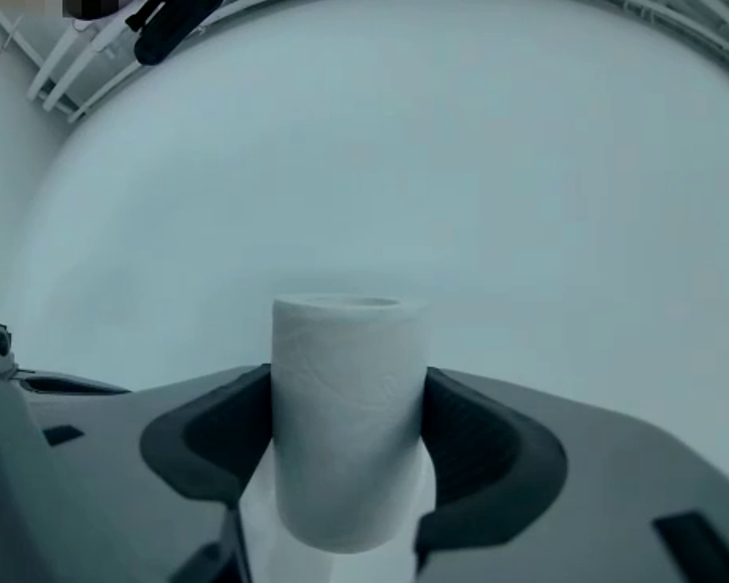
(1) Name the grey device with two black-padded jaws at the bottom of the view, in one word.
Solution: Gripper
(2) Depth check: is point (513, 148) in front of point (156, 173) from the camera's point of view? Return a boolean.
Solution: true
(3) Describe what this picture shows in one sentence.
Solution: A gripper with dark pads holds a white paper roll upright above a plain, pale surface.
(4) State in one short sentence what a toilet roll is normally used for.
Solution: It is used for wiping and personal hygiene in the bathroom.
